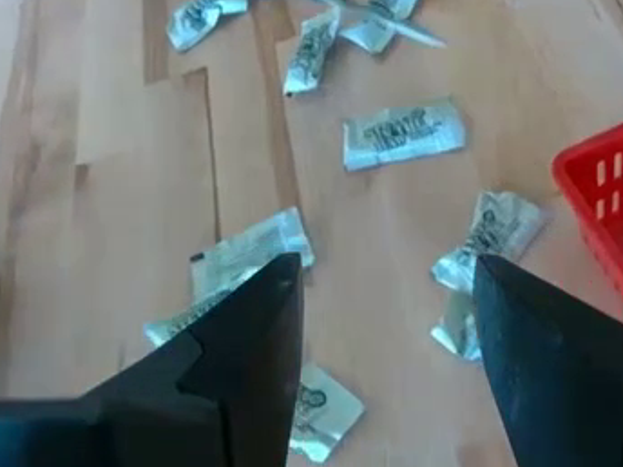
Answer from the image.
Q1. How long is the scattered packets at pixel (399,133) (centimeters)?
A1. I make the scattered packets at pixel (399,133) about 6.1 centimeters.

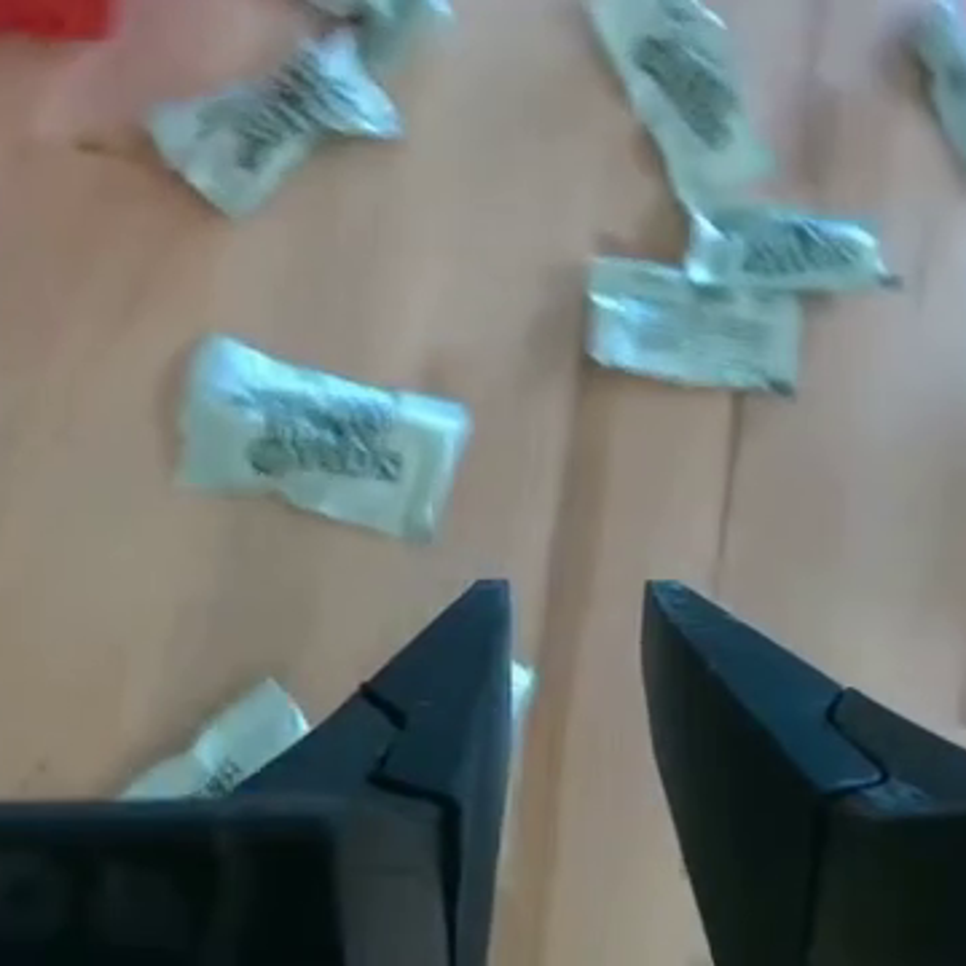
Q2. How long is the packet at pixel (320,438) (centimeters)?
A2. I make the packet at pixel (320,438) about 6.1 centimeters.

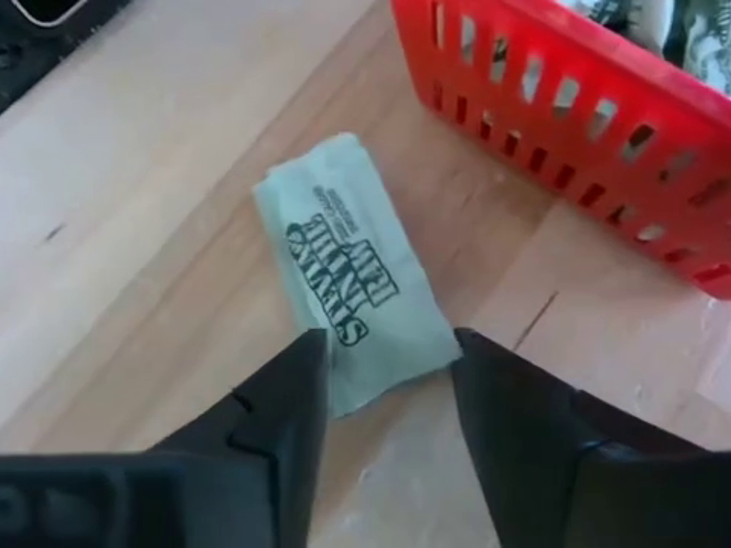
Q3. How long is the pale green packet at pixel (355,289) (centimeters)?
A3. I make the pale green packet at pixel (355,289) about 6.1 centimeters.

